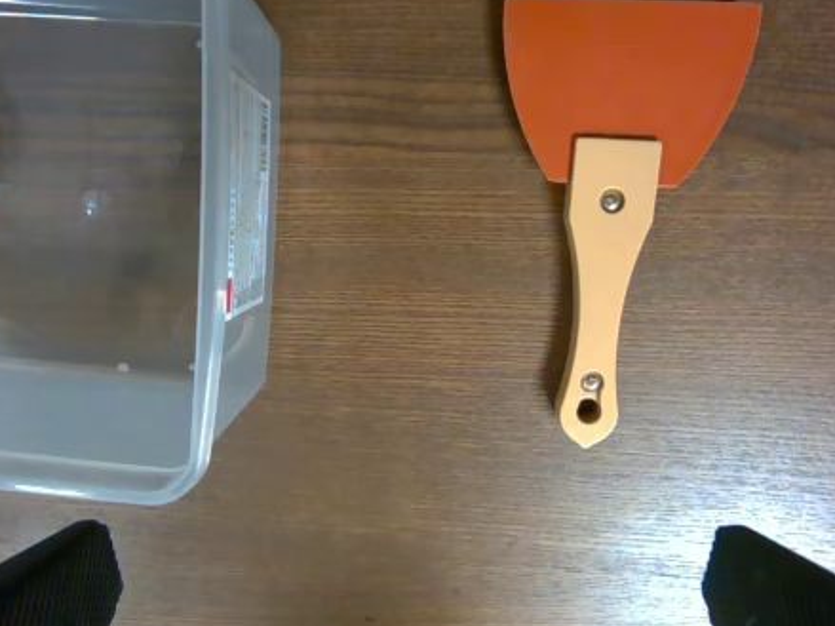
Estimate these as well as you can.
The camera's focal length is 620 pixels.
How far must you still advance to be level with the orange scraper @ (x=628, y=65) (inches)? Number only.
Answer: 7.6
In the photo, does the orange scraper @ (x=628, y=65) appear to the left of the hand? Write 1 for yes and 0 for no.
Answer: 0
